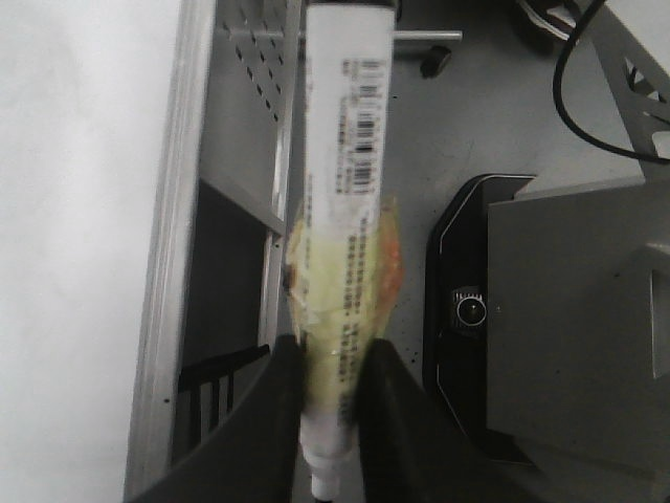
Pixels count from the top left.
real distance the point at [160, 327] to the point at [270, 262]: 40.1 centimetres
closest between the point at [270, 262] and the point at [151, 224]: the point at [151, 224]
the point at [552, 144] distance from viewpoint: 107.1 centimetres
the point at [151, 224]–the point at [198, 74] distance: 8.4 centimetres
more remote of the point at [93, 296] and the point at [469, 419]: the point at [469, 419]
